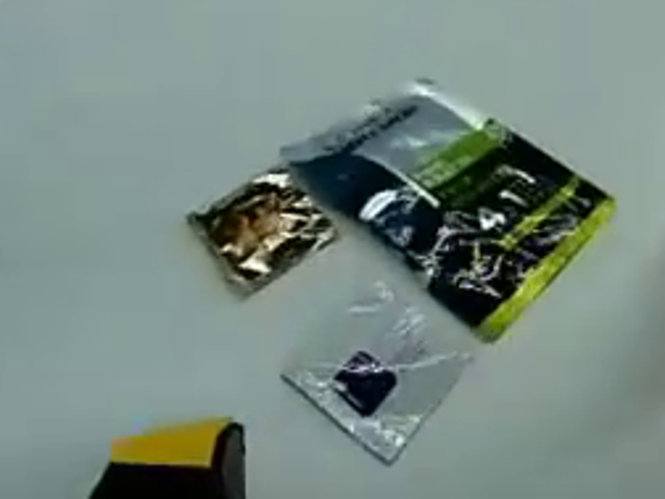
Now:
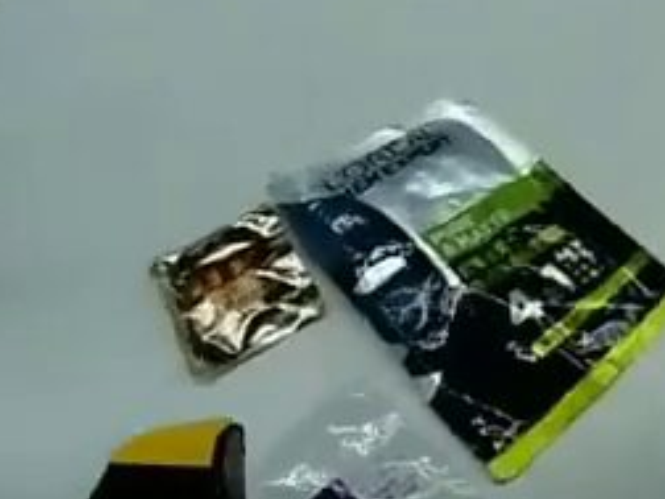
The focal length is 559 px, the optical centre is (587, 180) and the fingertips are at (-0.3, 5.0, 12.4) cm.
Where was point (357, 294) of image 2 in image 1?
[362, 219]
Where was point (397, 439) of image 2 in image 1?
[404, 317]
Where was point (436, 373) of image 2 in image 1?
[430, 268]
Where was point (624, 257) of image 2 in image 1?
[562, 181]
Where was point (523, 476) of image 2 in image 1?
[505, 335]
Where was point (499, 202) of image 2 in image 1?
[462, 149]
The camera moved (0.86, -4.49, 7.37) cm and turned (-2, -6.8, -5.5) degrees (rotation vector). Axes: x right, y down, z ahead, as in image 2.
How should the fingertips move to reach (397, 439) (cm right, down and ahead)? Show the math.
Same point in image 1: (404, 317)
Lens distortion: too large to triangulate
Estimated depth ≈ 17.4 cm
Right of the camera ≈ -6.7 cm
Down from the camera ≈ 9.2 cm
From the fingertips = (right, down, depth) - fingertips = (-6.7, 9.2, 17.4) - (-0.3, 5.0, 12.4) = (-6.4, 4.2, 5.0) cm
Between the fingers? no
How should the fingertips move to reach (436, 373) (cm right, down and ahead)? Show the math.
Same point in image 1: (430, 268)
Lens distortion: too large to triangulate
Estimated depth ≈ 19.4 cm
Right of the camera ≈ -5.6 cm
Down from the camera ≈ 7.2 cm
From the fingertips = (right, down, depth) - fingertips = (-5.6, 7.2, 19.4) - (-0.3, 5.0, 12.4) = (-5.3, 2.2, 7.0) cm
Between the fingers? no
